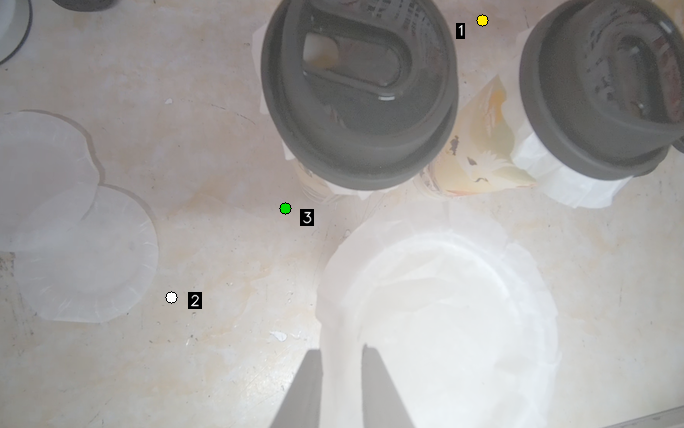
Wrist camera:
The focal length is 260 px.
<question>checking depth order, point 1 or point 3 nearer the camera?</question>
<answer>point 3</answer>
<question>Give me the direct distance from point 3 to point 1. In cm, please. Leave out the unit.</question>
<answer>33.6</answer>
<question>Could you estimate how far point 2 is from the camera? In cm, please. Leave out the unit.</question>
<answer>24.7</answer>
